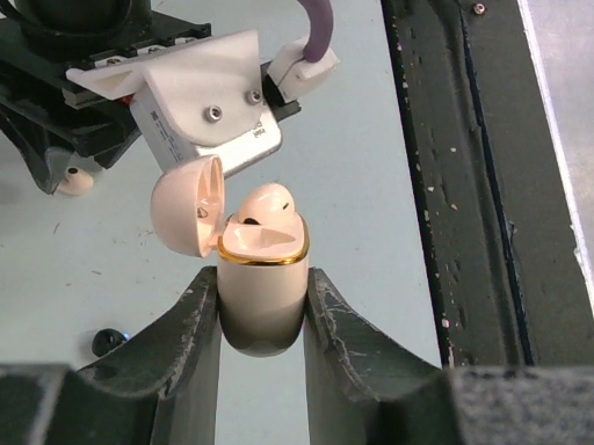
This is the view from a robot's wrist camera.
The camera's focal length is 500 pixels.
Tell me whether point (508, 330) is closer to the camera than point (21, 283). Yes or no?
No.
What depth would a depth sensor at the camera report for point (499, 338)? Measure in mm. Number only.
350
Tell me the distance from the camera to point (480, 314). Measure in mm. Number only.
352
Please compute the straight-line distance between point (508, 330) and point (21, 283). Measure in mm. Number only.
319
Not the pixel distance, the real one: how far is point (580, 108) from point (499, 338)? Measure in mm. Number only.
210
